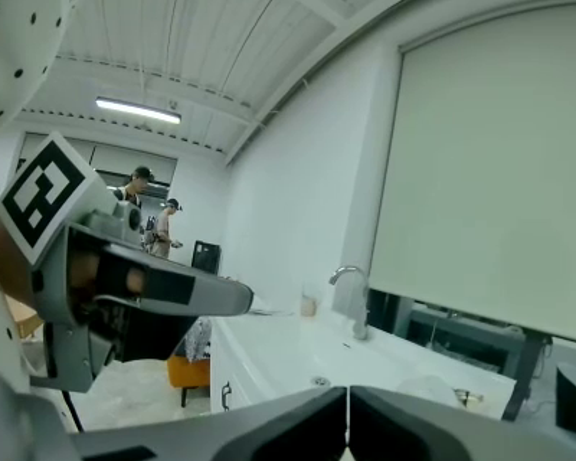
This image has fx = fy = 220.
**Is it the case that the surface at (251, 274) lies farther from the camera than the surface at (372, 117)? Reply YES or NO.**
YES.

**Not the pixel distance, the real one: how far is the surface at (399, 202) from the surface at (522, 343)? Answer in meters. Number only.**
1.000

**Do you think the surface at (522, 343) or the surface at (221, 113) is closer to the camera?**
surface at (522, 343)

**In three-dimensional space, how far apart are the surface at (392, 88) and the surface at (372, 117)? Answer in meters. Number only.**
0.321

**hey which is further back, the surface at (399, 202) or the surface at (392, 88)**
surface at (392, 88)

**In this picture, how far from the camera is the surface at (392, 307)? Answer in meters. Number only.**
1.105

